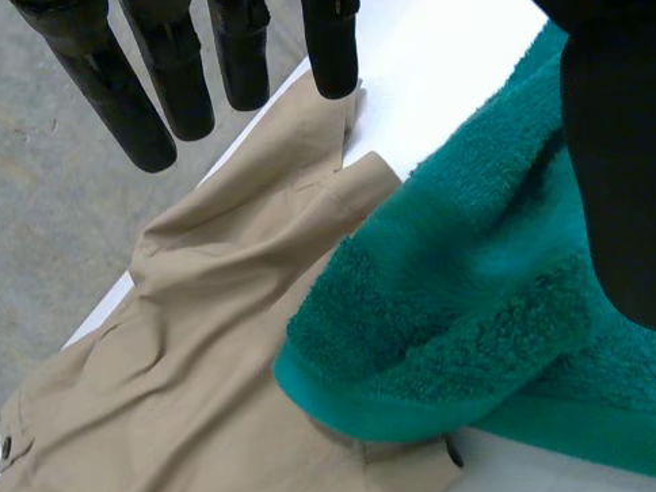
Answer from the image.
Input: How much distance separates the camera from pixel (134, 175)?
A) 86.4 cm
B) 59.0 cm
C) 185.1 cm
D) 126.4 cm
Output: B
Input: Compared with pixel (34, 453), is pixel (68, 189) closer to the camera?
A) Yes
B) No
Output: B
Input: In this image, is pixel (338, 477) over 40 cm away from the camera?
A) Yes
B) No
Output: B
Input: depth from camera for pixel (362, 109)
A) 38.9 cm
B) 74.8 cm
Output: A
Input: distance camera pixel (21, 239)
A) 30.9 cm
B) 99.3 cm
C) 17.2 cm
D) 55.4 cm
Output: D
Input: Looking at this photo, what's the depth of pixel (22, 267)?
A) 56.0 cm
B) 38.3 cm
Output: A
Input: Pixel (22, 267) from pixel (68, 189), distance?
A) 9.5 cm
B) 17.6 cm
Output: A
